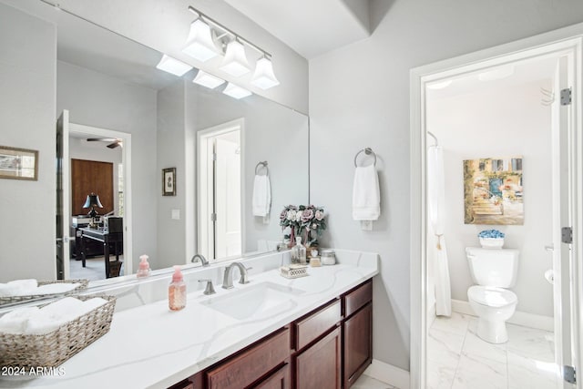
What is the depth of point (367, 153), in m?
2.050
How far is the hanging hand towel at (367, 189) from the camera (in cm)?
199.4
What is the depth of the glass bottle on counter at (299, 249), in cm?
214.5
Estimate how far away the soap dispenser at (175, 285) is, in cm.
124.0
